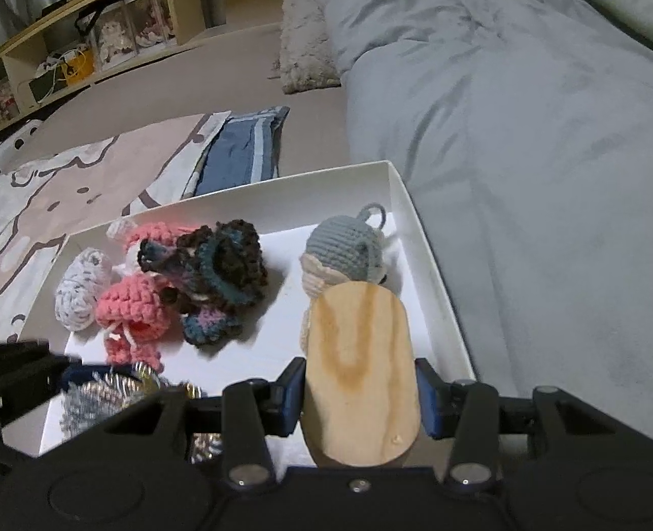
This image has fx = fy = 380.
What is the direct line distance between the surface at (146, 150) and the surface at (216, 517) in m?

0.540 metres

Tell me the distance between the camera and the surface at (216, 517). Measure in m.

0.045 metres

What distance is the surface at (390, 46) from the camera at in m?

0.400 metres

Which sits closer to the camera, the surface at (482, 373) or the surface at (168, 198), in this frame?

the surface at (482, 373)

Is the surface at (146, 150) in front of the surface at (231, 6), as seen from the camera? Answer yes or no.

yes

Camera distance of the surface at (275, 259) in m?

0.298 metres

